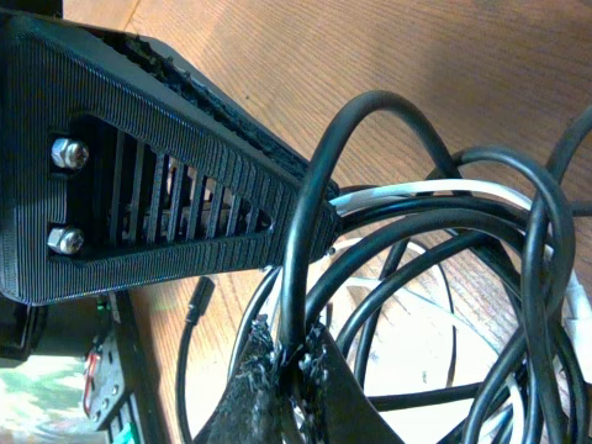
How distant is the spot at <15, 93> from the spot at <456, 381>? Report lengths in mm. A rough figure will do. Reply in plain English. In the real scene, the spot at <456, 381> and the spot at <15, 93> are separated by 200 mm, point to point.
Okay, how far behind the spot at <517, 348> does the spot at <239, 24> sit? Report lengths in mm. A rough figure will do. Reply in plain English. The range offset of the spot at <239, 24> beyond the spot at <517, 348> is 312 mm.
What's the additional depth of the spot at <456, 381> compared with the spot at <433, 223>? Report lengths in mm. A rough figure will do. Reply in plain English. The difference in camera distance, the spot at <456, 381> minus the spot at <433, 223>, is 85 mm.
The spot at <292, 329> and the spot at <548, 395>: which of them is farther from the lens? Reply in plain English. Comparing the spot at <292, 329> with the spot at <548, 395>, the object at greater depth is the spot at <548, 395>.
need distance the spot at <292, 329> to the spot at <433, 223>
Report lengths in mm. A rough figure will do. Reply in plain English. The spot at <292, 329> and the spot at <433, 223> are 48 mm apart.
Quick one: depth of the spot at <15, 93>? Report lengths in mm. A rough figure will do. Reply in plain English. The distance between the lens and the spot at <15, 93> is 73 mm.
